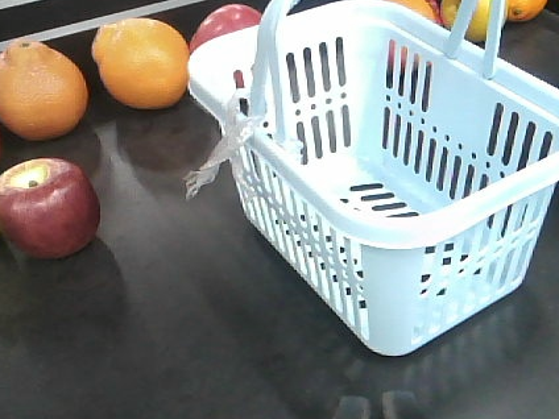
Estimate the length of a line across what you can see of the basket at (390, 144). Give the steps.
Real size ≈ 23.6 cm
Endpoints: (260, 231), (510, 64)
Size in the image = √((510 − 260)² + (231 − 64)²) = 301 px
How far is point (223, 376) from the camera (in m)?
0.47
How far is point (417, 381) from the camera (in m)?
0.46
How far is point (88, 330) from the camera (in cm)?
49.7
